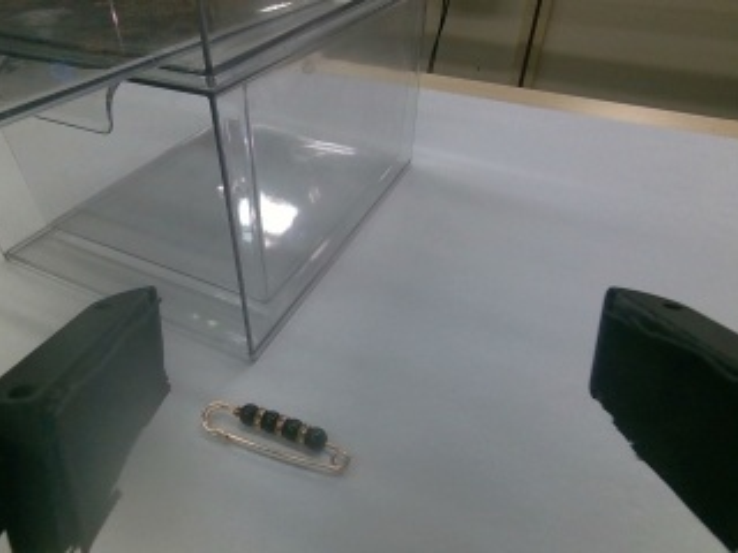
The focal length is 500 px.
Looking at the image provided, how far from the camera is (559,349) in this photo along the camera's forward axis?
211 millimetres

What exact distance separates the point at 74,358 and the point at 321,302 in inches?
6.35

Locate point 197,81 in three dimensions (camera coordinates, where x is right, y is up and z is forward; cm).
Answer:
(-4.5, 5.1, 12.8)

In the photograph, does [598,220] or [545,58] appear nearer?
[598,220]

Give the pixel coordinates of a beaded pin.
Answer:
(275, 436)

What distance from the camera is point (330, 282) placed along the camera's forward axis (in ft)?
0.779

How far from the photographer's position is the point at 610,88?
55.97 inches

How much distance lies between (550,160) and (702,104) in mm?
1334

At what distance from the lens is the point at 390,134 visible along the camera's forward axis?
0.281 metres

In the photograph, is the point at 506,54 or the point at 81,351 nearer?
the point at 81,351

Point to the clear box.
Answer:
[190,173]

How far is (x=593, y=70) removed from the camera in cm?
140.6

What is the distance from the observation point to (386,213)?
11.14 inches

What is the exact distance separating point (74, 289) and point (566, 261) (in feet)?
0.784

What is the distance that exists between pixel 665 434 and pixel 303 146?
5.76 inches

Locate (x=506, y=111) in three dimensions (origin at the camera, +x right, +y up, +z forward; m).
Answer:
(0.107, 0.130, 0.402)

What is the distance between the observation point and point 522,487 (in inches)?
6.45

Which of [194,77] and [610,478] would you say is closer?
[194,77]

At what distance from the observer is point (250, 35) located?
0.135 meters
